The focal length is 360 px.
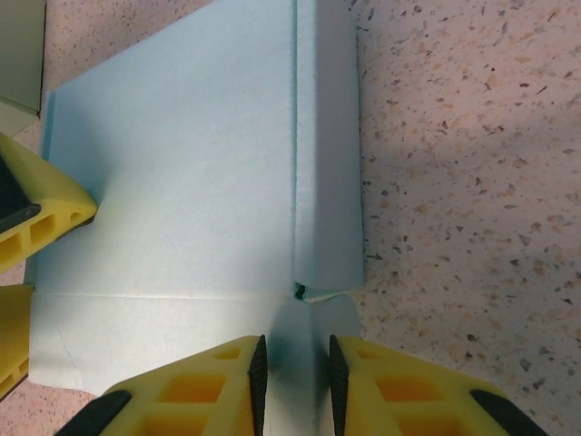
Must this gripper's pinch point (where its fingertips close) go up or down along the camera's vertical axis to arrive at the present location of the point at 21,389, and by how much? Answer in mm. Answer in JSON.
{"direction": "down", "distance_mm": 78}

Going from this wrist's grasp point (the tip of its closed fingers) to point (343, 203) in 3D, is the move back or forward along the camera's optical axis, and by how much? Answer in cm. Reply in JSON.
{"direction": "forward", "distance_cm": 2.0}

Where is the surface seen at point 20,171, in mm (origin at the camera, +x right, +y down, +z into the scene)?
(-88, -16, 114)

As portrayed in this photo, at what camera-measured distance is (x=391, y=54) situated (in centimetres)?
13.1

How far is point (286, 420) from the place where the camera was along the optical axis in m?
0.091

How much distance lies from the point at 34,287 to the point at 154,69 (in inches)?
4.52

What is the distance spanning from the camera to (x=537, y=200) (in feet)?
0.332

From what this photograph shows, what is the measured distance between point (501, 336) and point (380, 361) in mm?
50

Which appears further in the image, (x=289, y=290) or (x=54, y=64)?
(x=54, y=64)

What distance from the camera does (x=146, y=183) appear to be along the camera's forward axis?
0.131 meters

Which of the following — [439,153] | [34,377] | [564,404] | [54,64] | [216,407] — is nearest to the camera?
[216,407]

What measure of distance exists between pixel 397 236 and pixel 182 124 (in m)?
0.085

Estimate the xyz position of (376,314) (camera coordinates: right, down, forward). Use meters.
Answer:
(0.029, 0.032, 0.121)

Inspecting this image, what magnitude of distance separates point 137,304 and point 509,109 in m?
0.138

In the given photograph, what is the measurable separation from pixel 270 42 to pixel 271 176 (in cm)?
4.4

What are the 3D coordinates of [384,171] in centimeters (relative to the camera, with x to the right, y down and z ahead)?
(3.3, -1.8, 12.6)

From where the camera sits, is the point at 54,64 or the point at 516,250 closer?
the point at 516,250

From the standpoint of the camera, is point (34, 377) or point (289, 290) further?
point (34, 377)

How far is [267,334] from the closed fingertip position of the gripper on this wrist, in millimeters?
10

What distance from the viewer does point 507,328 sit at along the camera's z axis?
101 millimetres

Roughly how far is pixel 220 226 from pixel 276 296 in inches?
1.15

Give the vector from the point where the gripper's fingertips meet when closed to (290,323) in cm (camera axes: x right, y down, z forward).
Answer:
(-0.2, -0.8, 0.0)

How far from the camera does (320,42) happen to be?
106mm

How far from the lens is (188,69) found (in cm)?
12.8

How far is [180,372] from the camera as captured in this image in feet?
0.229

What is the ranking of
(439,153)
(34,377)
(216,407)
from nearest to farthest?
1. (216,407)
2. (439,153)
3. (34,377)

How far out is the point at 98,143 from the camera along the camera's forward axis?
0.152 m
